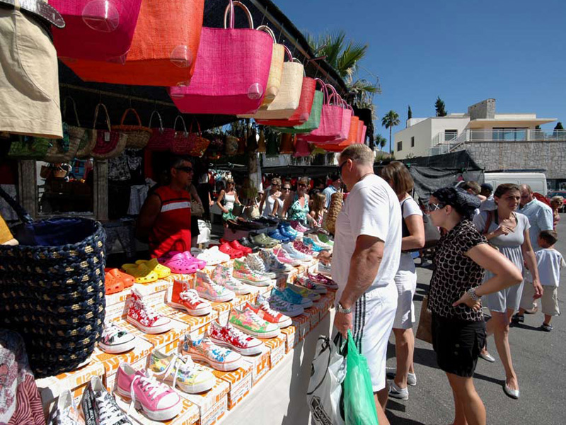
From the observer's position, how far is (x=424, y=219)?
3.31m

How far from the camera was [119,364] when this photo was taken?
5.07 feet

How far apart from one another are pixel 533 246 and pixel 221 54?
564 cm

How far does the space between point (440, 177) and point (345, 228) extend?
354 inches

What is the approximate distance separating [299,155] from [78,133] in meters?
2.93

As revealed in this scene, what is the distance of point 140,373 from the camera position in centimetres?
151

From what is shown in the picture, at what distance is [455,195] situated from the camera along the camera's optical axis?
2352 mm

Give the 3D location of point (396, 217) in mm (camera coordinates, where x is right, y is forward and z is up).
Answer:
(716, 2084, -33)

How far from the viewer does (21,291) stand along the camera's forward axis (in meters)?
1.12

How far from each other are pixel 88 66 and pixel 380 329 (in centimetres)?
211

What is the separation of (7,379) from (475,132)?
35948mm

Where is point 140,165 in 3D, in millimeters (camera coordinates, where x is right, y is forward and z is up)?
(-2178, 5047, 719)

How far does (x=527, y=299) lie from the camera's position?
16.3 ft

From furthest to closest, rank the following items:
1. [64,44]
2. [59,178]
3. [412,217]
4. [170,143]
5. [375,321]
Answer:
[59,178] → [170,143] → [412,217] → [375,321] → [64,44]

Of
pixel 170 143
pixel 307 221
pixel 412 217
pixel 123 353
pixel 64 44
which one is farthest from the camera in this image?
pixel 307 221

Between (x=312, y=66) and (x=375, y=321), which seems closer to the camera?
(x=375, y=321)

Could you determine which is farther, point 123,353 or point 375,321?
point 375,321

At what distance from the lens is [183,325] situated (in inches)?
77.7

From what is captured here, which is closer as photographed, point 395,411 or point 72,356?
point 72,356

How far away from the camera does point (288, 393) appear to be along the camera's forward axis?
216 centimetres

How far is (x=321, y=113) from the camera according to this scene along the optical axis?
342 cm

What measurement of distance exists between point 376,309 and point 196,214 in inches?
117

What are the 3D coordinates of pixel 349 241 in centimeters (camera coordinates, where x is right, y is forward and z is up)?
(43, 215, -19)
